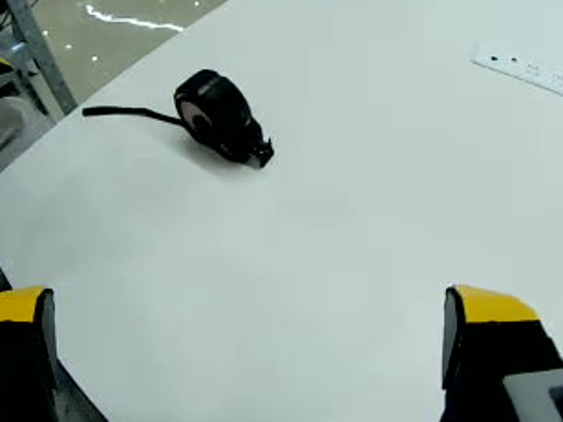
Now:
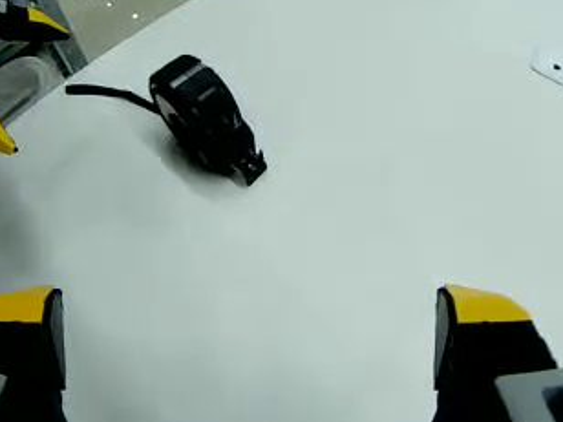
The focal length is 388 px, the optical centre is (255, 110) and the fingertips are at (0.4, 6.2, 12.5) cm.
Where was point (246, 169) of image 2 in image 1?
[259, 154]
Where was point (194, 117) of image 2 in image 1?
[218, 116]
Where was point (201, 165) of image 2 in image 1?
[224, 155]
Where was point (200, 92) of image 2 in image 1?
[221, 95]
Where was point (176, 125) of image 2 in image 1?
[200, 125]
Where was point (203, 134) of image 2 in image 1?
[226, 129]
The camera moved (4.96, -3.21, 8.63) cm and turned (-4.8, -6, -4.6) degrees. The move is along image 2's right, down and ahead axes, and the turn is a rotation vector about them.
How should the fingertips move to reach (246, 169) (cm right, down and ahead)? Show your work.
In image 1: (259, 154)
Lens distortion: small
Corrected for the turn = (259, 154) rotated by (4.8, 6, 4.6) degrees = (297, 123)
Disparity in x = 297 - 246 = 51 px
Pixels from centre = 297 - 255 = 42 px
Depth = (focal length * move right - pixels from centre * move ahead) / disparity = (388 * 4.96 - 42 * 8.63) / 51 = (1924.48 - 362.46) / 51 = 1562.02 / 51 = 30.6 cm
Right of the camera = (x - centre x) * depth / focal length = (246 - 255) * 30.6 / 388 = -0.7 cm
Down from the camera = (y - centre y) * depth / focal length = (169 - 110) * 30.6 / 388 = 4.7 cm
From the fingertips = (right, down, depth) - fingertips = (-0.7, 4.7, 30.6) - (0.4, 6.2, 12.5) = (-1.1, -1.5, 18.1) cm
Would the fingertips close on that exact spot? no
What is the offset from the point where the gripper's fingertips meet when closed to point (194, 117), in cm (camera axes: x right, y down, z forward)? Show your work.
In image 1: (218, 116)
Lens distortion: small
Corrected for the turn = (218, 116) rotated by (4.8, 6, 4.6) degrees = (260, 82)
Disparity in x = 260 - 194 = 66 px
Pixels from centre = 260 - 255 = 5 px
Depth = (focal length * move right - pixels from centre * move ahead) / disparity = (388 * 4.96 - 5 * 8.63) / 66 = (1924.48 - 43.15) / 66 = 1881.33 / 66 = 28.5 cm
Right of the camera = (x - centre x) * depth / focal length = (194 - 255) * 28.5 / 388 = -4.5 cm
Down from the camera = (y - centre y) * depth / focal length = (117 - 110) * 28.5 / 388 = 0.5 cm
From the fingertips = (right, down, depth) - fingertips = (-4.5, 0.5, 28.5) - (0.4, 6.2, 12.5) = (-4.9, -5.7, 16.0) cm
Would the fingertips close on that exact spot? no
